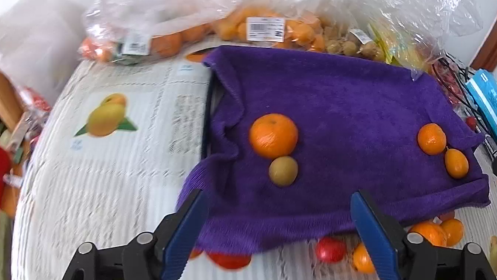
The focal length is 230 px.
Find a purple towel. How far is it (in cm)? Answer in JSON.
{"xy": [339, 112], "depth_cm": 26.3}
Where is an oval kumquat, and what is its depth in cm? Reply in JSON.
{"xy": [456, 163], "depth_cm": 22.1}
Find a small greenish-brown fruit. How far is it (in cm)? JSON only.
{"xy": [283, 170], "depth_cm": 18.3}
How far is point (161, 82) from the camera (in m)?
0.250
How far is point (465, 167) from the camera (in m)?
0.216
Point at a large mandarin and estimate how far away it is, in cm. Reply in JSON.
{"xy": [273, 135], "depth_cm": 19.0}
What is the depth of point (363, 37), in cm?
32.9
